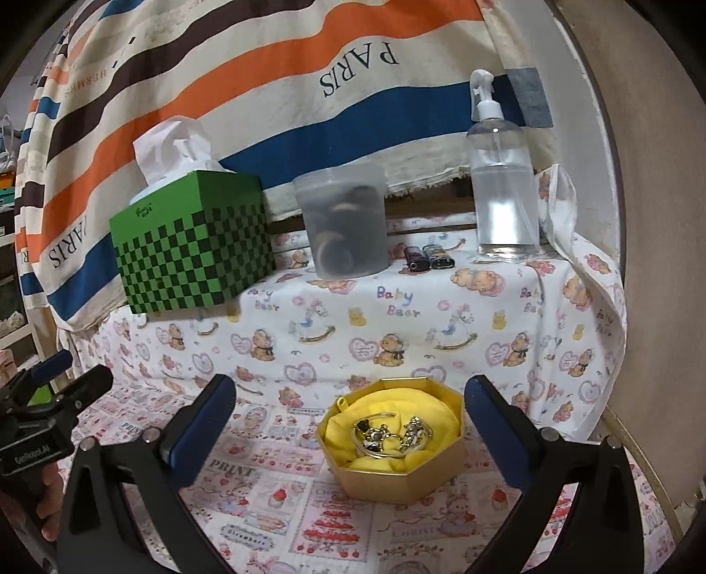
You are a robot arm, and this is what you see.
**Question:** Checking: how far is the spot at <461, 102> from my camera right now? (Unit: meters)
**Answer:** The spot at <461, 102> has a depth from the camera of 0.231 m.

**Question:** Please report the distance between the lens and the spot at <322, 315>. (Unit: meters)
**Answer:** In camera coordinates, the spot at <322, 315> has a depth of 0.250 m.

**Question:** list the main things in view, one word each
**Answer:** box, jewelry, cushion, tissues, container, bottle, curtain, tablecloth, gripper

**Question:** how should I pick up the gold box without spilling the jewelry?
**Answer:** Grip it gently by opposite outer sides and keep it level, since it's open on top.

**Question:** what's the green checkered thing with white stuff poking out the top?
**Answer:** It's a tissue box with a tissue sticking out.

